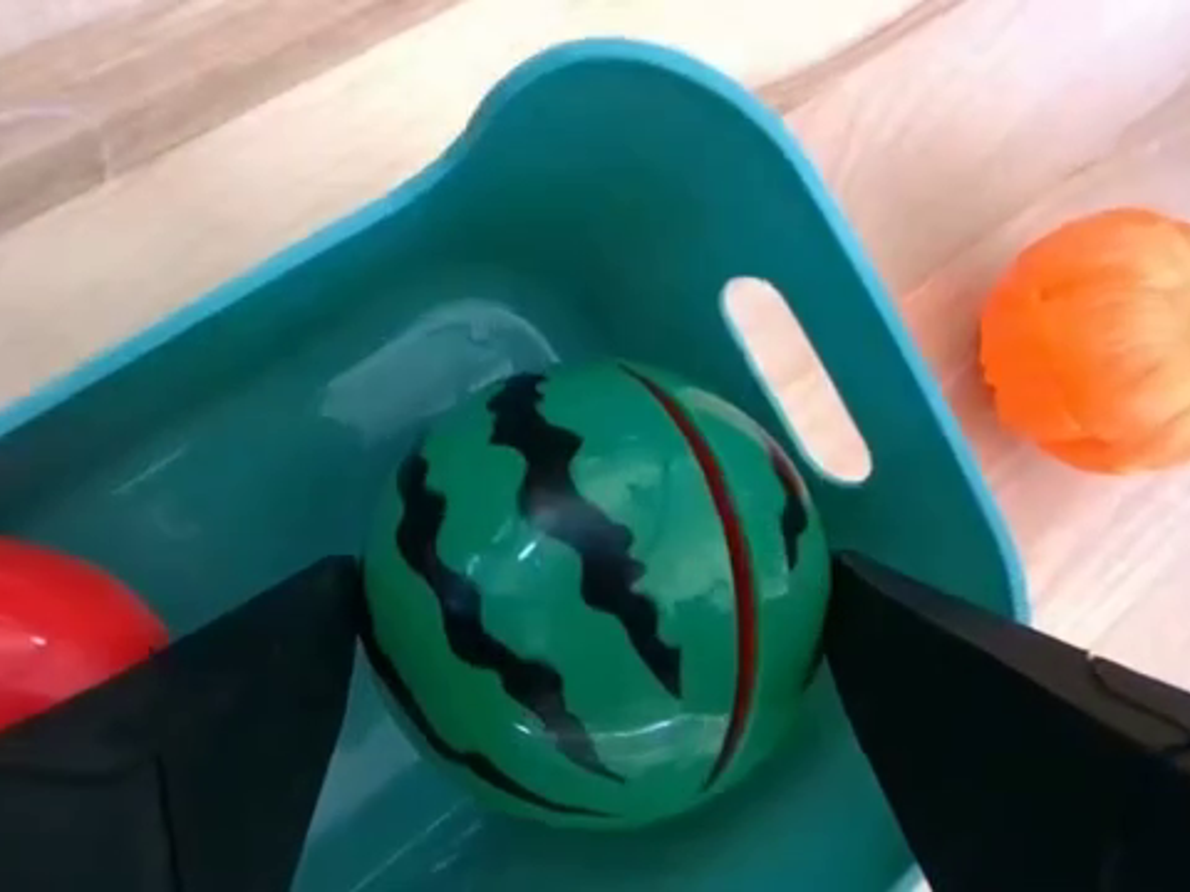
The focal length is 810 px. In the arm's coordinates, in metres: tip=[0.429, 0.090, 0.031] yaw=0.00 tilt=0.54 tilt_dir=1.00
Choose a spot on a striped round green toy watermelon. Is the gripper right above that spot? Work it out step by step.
Striped round green toy watermelon: pixel (596, 568)
Spot straight below the gripper: (587, 586)
Offset right in the picture ≈ -0.008 m
Offset up in the picture ≈ 0.004 m
Picture right, in the arm's axes = (cos(yaw), sin(yaw)) = (cos(0.00), sin(0.00)) = (1.000, 0.000)
Picture up, in the arm's axes = (-sin(yaw), cos(yaw)) = (0.000, 1.000)
Move = offset right * picture right + offset up * picture up = -0.008 * (1.000, 0.000) + 0.004 * (0.000, 1.000) = (-0.008, 0.004) m
Goal = tip + move = (0.429, 0.090) + (-0.008, 0.004) = (0.421, 0.094) m
Length of the move = sqrt((-0.008)^2 + 0.004^2) = 0.009 m
Lined up (within 0.02 m)? 0.009 < 0.02, so yes
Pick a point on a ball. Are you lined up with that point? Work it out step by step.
Ball: pixel (1126, 355)
Spot straight below the gripper: (587, 586)
Offset right in the picture ≈ 0.103 m
Offset up in the picture ≈ 0.038 m
Picture right, in the arm's axes = (cos(yaw), sin(yaw)) = (cos(0.00), sin(0.00)) = (1.000, 0.000)
Picture up, in the arm's axes = (-sin(yaw), cos(yaw)) = (0.000, 1.000)
Move = offset right * picture right + offset up * picture up = 0.103 * (1.000, 0.000) + 0.038 * (0.000, 1.000) = (0.103, 0.038) m
Goal = tip + move = (0.429, 0.090) + (0.103, 0.038) = (0.532, 0.128) m
Length of the move = sqrt(0.103^2 + 0.038^2) = 0.110 m
Lined up (within 0.02 m)? 0.110 >= 0.02, so no
